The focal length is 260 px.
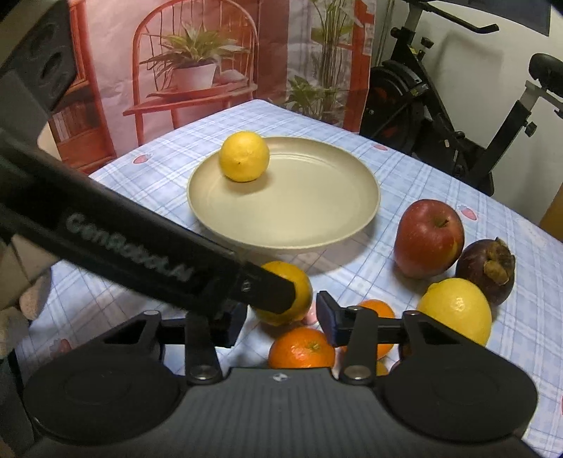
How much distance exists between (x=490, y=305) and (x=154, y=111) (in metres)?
0.916

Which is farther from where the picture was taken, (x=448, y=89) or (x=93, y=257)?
(x=448, y=89)

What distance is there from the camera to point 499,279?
5.57 inches

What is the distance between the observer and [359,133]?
1202 mm

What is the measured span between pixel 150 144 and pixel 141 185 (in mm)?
119

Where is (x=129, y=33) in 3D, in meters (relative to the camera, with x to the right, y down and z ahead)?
(-0.434, -0.576, 0.496)

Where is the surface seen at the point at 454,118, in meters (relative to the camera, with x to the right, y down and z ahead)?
(0.828, -0.544, 0.953)

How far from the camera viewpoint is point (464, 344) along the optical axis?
0.056 m

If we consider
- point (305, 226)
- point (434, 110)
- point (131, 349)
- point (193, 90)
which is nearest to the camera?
point (131, 349)

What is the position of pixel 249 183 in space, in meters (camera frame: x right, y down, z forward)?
(-0.033, -0.054, 0.277)

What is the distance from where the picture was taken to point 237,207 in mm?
250

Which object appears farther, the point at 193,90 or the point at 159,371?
the point at 193,90

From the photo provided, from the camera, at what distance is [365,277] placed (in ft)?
0.679

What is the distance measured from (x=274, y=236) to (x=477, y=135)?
3.926 ft

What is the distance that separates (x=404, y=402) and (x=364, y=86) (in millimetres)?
1171

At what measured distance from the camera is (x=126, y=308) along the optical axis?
0.577 feet

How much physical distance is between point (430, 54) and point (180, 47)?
112.8cm

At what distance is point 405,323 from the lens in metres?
0.079

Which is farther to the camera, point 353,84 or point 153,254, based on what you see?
point 353,84

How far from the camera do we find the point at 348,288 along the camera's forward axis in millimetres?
199

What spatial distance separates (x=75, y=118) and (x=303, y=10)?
0.822m

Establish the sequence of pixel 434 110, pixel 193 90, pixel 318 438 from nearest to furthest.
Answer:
pixel 318 438
pixel 193 90
pixel 434 110

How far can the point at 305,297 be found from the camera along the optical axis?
145mm
